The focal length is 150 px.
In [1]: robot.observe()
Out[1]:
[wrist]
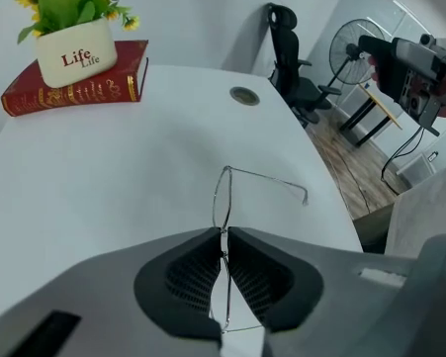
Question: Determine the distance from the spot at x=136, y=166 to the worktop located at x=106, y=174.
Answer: ~3.8 centimetres

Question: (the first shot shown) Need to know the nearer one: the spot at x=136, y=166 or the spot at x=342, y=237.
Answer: The spot at x=136, y=166

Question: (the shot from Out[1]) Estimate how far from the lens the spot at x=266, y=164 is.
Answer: ~21.8 centimetres

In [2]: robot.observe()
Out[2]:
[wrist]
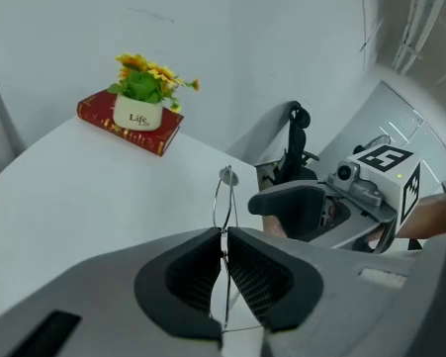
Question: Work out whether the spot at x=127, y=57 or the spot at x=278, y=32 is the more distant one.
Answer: The spot at x=278, y=32

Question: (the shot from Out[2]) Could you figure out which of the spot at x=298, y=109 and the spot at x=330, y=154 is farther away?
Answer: The spot at x=330, y=154

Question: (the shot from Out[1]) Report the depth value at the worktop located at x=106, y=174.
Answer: ~15.0 centimetres

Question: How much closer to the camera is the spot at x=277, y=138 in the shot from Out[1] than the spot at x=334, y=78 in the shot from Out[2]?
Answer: 93.2 centimetres

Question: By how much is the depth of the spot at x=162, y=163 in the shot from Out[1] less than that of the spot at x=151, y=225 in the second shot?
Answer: 10.1 centimetres

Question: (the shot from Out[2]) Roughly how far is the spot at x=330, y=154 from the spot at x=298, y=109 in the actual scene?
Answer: ~229.3 centimetres

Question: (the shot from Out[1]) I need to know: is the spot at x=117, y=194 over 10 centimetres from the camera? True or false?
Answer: True

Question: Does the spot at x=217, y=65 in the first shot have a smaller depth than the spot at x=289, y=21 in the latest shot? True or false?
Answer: False

